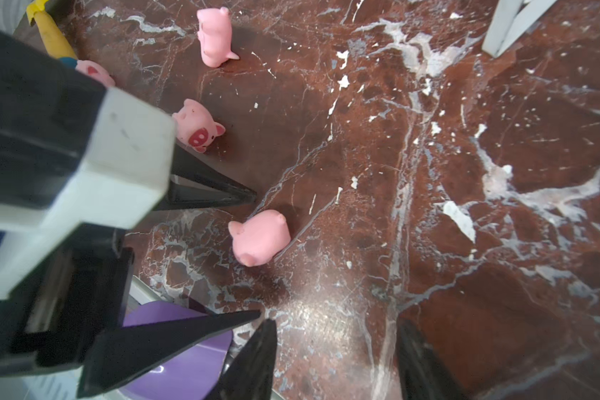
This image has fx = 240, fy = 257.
Question: Suppose a tracker confused the two and placed the small pink plastic pig at <260, 236> at the marble at <474, 184>'s location. In the image, is its error toward the left or right?
Answer: right

Question: Working right-to-left across the frame, which of the small pink plastic pig at <260, 236> and the marble at <474, 184> gets handled last, the marble at <474, 184> or the small pink plastic pig at <260, 236>?
Answer: the small pink plastic pig

